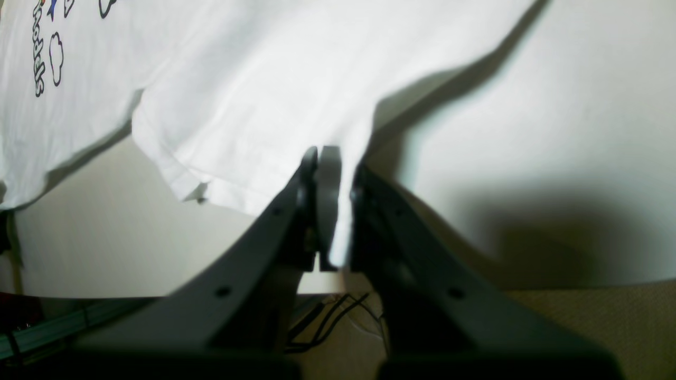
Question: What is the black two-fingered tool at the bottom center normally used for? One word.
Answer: Grasping

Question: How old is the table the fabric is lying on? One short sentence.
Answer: I can't tell the table's age from the photo.

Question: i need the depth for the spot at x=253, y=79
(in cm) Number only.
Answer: 13.2

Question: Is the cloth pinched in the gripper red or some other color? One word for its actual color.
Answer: White

